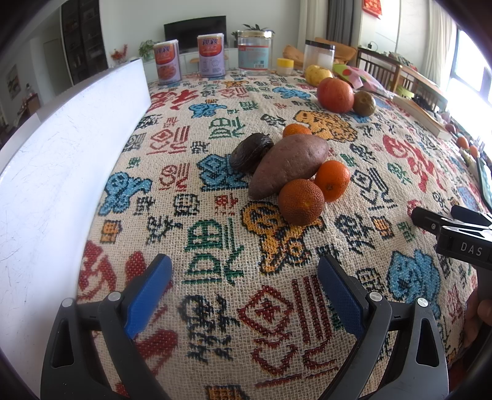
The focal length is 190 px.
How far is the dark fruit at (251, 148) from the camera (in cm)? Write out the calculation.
True size ≈ 3.9 cm
Edge pixels: (236, 171), (263, 133)
Apparent size = √((263 - 236)² + (171 - 133)²) = 47 px
Depth = focal length × true size / apparent size = 190 × 3.9 / 47 = 15.8 cm
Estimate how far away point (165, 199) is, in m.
0.15
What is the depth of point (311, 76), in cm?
34.5
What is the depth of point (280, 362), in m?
0.08
